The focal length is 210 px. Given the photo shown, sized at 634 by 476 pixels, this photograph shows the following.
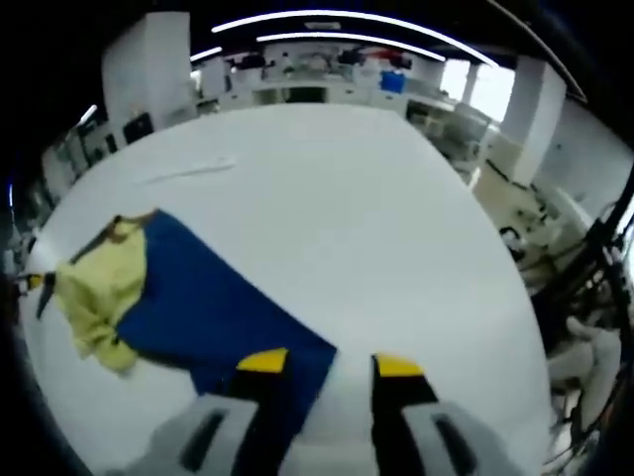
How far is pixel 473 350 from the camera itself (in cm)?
14.3

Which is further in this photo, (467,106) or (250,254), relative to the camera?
(467,106)

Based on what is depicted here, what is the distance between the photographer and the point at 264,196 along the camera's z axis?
0.868ft

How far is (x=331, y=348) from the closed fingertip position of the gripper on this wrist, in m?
0.023

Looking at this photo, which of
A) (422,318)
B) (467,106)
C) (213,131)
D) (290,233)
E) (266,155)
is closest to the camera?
(422,318)

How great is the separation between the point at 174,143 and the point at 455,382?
0.849m

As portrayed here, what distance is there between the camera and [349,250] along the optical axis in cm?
21.1

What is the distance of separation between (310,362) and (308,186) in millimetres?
226

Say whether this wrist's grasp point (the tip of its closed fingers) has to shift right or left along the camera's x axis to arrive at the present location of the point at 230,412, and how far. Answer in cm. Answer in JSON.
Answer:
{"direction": "left", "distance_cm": 4.6}

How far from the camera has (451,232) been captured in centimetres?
23.6

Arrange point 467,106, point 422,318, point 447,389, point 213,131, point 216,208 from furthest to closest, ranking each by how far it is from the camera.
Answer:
point 467,106 > point 213,131 > point 216,208 > point 422,318 > point 447,389

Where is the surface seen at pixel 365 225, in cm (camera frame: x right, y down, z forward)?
(4.5, -3.6, 23.4)

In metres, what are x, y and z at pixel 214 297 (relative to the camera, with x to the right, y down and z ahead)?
(-0.102, 0.037, 0.169)

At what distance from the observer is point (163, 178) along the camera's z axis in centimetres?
31.9

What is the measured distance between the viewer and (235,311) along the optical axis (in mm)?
162

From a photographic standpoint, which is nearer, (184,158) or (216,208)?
(216,208)

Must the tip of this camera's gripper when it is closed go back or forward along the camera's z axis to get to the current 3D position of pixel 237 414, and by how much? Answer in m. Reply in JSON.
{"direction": "back", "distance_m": 0.075}

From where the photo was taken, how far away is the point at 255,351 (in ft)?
0.470

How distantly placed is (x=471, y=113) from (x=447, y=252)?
7.805 ft

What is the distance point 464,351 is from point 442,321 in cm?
3.7

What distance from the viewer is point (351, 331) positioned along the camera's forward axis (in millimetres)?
159

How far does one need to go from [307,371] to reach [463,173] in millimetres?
2883

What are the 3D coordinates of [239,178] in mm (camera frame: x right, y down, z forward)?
(-139, -125, 296)

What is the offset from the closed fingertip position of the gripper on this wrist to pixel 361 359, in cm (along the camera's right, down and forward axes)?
(1.6, 2.3, 1.7)

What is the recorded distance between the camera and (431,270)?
0.651 ft

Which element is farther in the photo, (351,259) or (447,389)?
(351,259)

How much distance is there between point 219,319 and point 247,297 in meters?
0.033
